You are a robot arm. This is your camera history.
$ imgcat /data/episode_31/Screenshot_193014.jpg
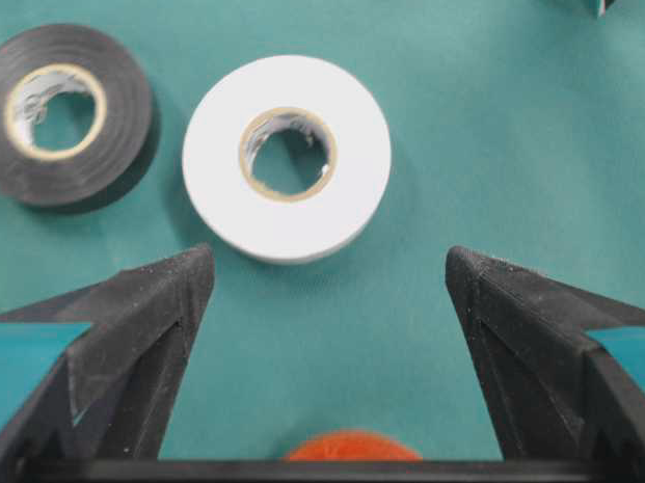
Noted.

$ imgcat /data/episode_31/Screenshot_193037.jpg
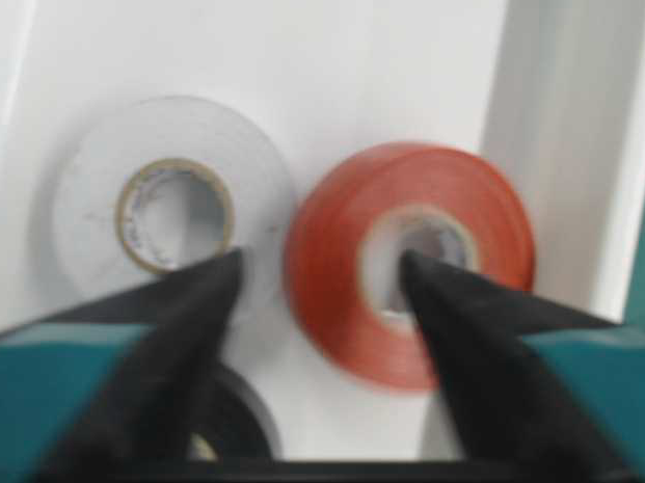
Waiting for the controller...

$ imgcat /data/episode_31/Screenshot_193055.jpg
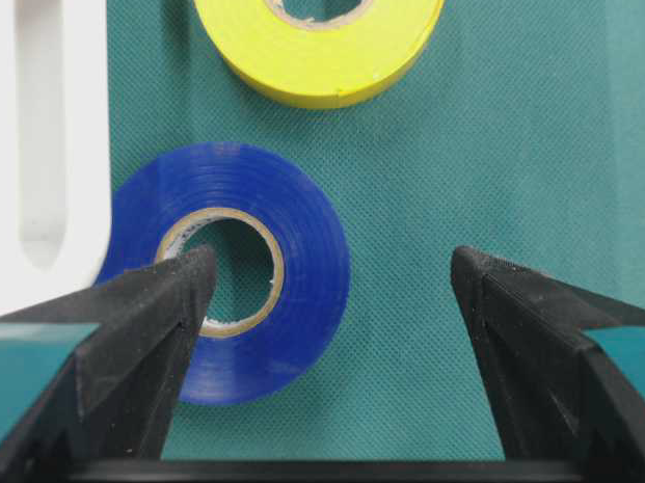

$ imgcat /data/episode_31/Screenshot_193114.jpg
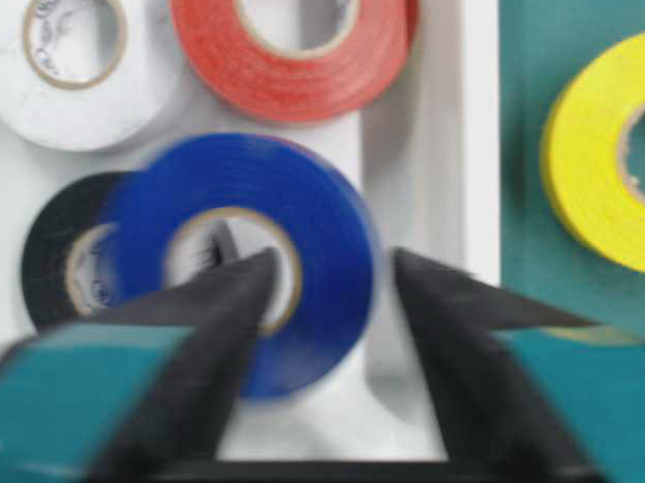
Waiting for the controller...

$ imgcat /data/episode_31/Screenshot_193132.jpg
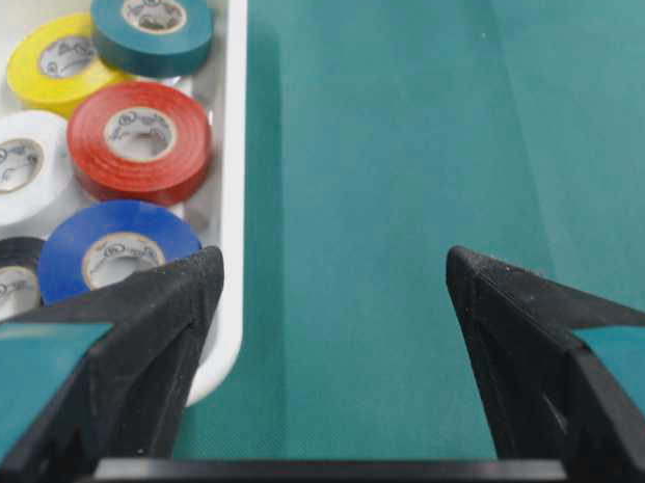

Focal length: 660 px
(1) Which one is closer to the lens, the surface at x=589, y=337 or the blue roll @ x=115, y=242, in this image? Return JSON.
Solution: {"estimate": "surface at x=589, y=337"}
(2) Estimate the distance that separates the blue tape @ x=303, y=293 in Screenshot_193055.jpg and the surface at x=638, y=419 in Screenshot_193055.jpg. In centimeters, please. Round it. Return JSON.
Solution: {"estimate_cm": 11}
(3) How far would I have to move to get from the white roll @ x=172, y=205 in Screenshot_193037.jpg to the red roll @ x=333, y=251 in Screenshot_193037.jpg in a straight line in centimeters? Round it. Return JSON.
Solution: {"estimate_cm": 6}
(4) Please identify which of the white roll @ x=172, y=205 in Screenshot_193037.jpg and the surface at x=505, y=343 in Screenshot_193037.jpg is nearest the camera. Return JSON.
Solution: {"estimate": "surface at x=505, y=343 in Screenshot_193037.jpg"}
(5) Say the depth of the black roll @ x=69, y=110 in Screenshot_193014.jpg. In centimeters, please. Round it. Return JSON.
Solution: {"estimate_cm": 26}
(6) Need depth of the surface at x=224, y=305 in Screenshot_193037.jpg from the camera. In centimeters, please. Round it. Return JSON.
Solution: {"estimate_cm": 12}
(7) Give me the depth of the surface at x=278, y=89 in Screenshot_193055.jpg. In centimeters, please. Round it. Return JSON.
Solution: {"estimate_cm": 19}
